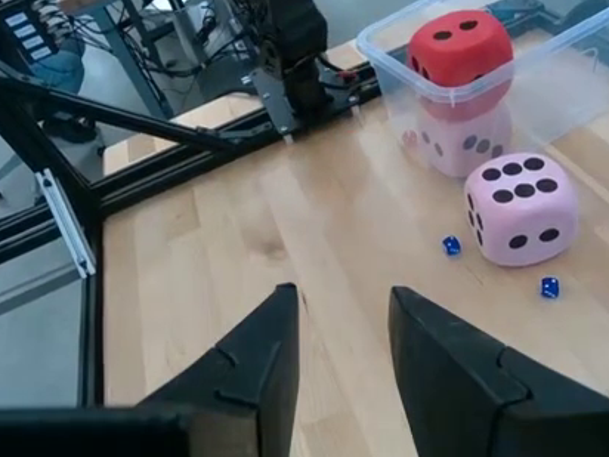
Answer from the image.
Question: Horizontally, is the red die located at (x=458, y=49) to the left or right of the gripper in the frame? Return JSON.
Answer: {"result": "right"}

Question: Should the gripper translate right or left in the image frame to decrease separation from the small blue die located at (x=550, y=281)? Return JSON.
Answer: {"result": "right"}

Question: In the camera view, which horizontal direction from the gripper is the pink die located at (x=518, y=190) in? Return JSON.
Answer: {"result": "right"}

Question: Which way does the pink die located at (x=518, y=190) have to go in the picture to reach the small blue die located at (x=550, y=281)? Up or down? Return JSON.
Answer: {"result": "down"}

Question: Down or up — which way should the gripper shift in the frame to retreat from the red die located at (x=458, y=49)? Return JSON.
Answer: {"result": "down"}

